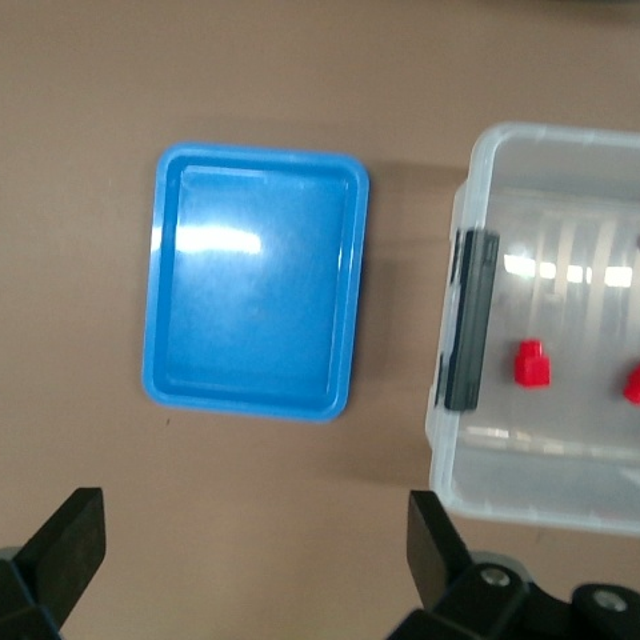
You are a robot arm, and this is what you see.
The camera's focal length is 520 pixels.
<question>Which is narrower when measured in real life, the blue tray at x=259, y=234 or the red block at x=531, y=360?</question>
<answer>the red block</answer>
<question>The location of the red block at x=531, y=360: how do I move the blue tray at x=259, y=234 there, using the camera's left/right, up/down and forward/back?</question>
<answer>right: 0.333 m, then down: 0.161 m, then back: 0.040 m</answer>
